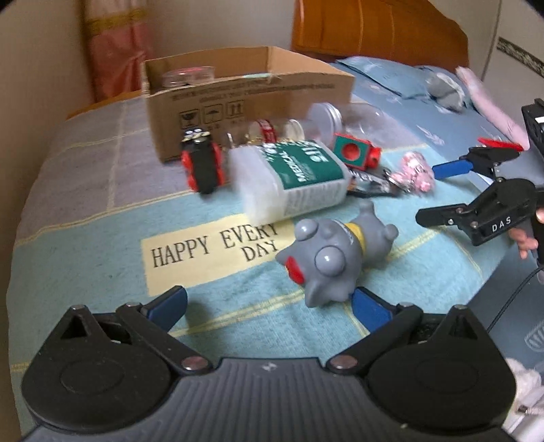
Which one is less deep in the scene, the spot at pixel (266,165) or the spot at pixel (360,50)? the spot at pixel (266,165)
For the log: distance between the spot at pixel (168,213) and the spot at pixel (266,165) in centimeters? 9 centimetres
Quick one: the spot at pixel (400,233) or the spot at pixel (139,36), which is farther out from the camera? the spot at pixel (139,36)
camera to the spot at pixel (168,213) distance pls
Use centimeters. 20 centimetres
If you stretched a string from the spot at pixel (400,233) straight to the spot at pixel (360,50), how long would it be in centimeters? 131 centimetres
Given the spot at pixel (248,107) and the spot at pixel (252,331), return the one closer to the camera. the spot at pixel (252,331)
